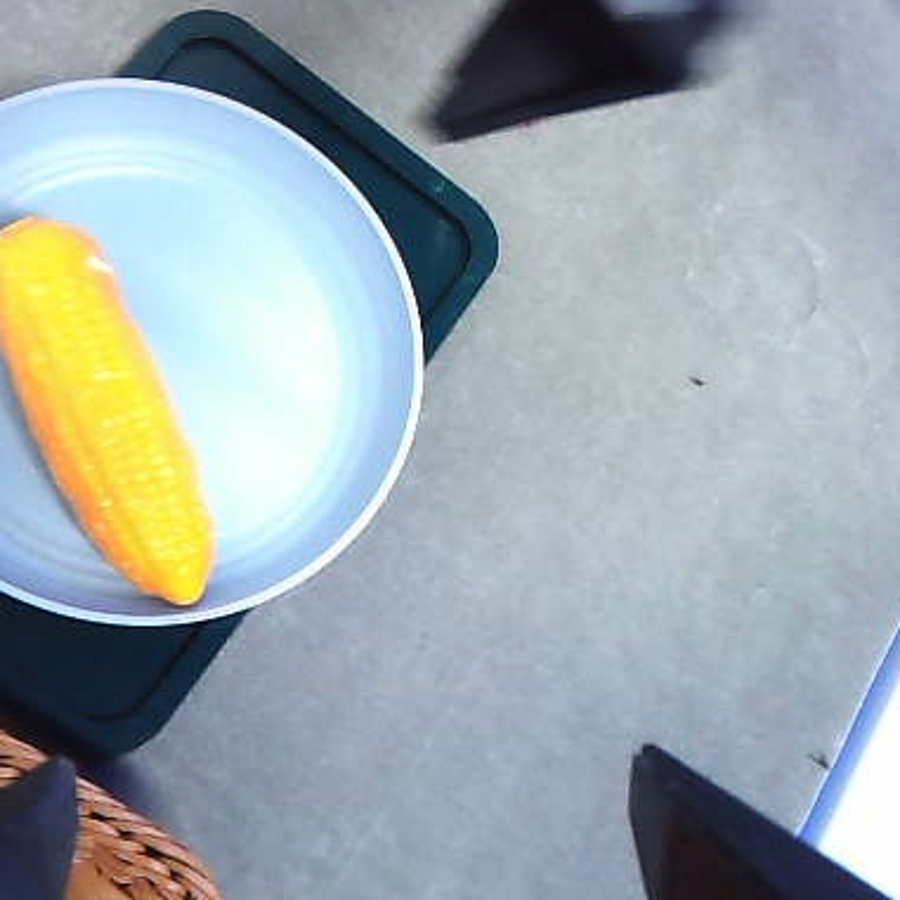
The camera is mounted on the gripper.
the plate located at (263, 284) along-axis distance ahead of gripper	32.5 cm
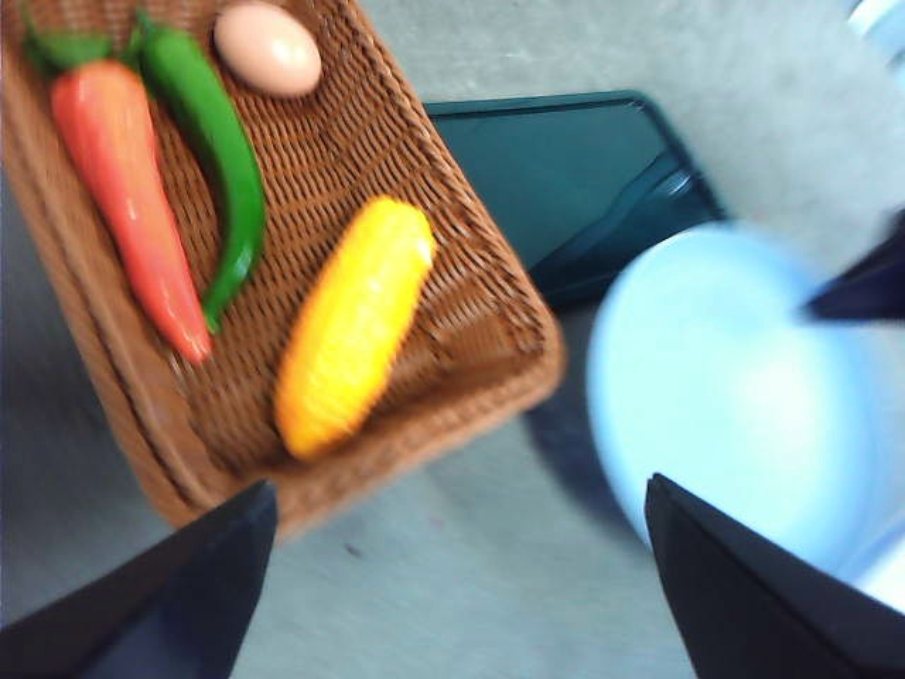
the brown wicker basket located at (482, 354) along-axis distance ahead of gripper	20.8 cm
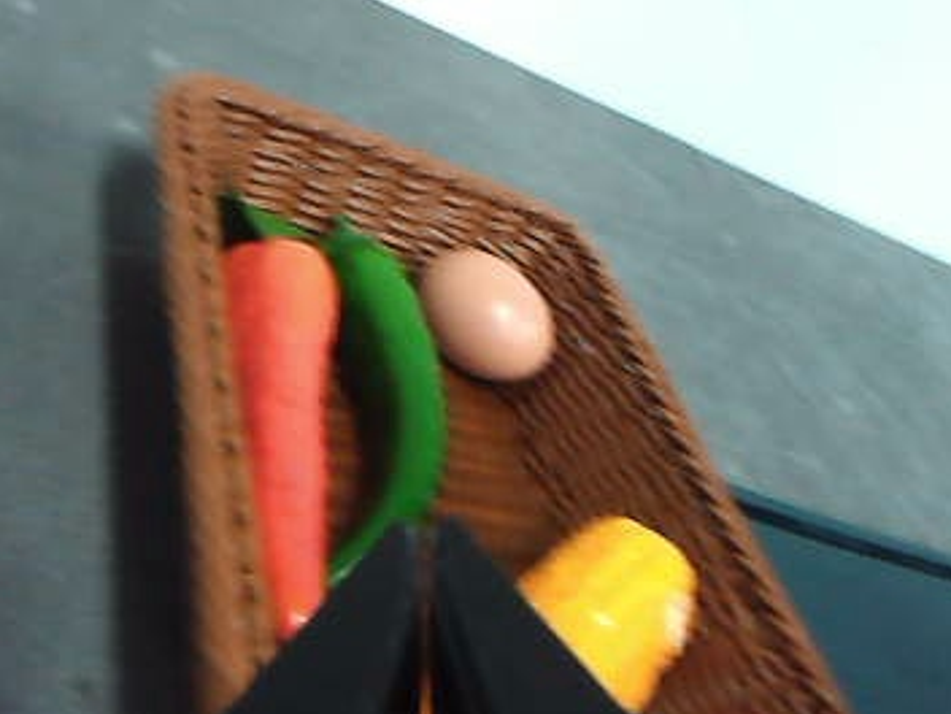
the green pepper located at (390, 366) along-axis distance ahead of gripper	26.8 cm
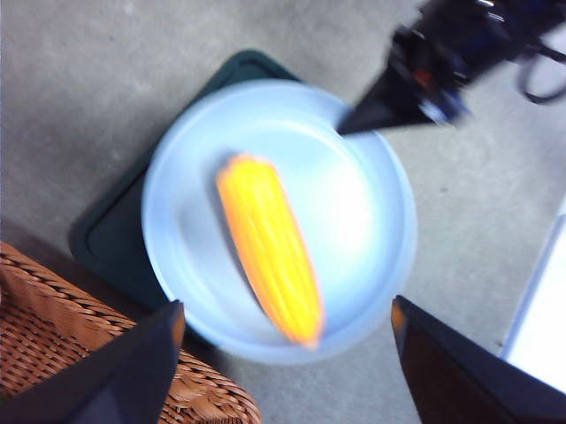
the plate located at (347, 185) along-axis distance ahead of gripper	24.7 cm
